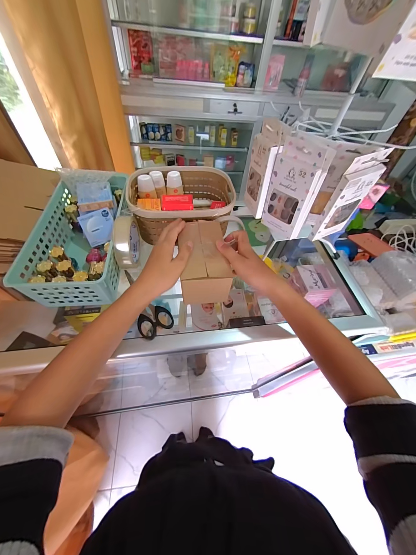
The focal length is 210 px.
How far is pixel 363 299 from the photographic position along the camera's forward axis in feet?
1.345

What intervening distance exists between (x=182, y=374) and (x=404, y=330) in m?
1.065

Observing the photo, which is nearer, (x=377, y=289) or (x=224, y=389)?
(x=377, y=289)

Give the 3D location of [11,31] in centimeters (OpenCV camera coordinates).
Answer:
(-54.7, -68.4, 57.2)

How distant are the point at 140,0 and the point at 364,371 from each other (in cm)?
202.5

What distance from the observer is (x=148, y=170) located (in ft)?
1.453

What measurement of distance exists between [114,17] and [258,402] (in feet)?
7.963

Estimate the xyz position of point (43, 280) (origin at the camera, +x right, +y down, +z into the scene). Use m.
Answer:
(-0.259, 0.005, 0.322)

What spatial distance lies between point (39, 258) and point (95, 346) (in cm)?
20.6

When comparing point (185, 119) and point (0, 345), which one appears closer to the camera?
point (0, 345)

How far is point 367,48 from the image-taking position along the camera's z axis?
0.720 ft

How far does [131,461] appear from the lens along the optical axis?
1033 mm

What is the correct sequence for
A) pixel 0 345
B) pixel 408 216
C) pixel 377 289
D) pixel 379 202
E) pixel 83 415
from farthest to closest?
1. pixel 379 202
2. pixel 408 216
3. pixel 83 415
4. pixel 377 289
5. pixel 0 345

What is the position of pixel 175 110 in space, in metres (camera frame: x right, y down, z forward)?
(-0.221, -1.136, 1.400)

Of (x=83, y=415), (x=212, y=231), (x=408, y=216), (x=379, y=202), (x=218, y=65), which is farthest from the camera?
(x=379, y=202)

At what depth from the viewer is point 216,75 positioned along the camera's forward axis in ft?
4.419

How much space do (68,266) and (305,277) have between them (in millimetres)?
492

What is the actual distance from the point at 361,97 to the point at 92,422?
2.734 meters

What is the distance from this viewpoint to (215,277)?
318mm

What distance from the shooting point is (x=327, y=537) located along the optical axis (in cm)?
19.3

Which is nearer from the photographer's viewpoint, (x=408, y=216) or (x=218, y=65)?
(x=218, y=65)

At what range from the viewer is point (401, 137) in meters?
1.716

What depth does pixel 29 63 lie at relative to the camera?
2.066 feet
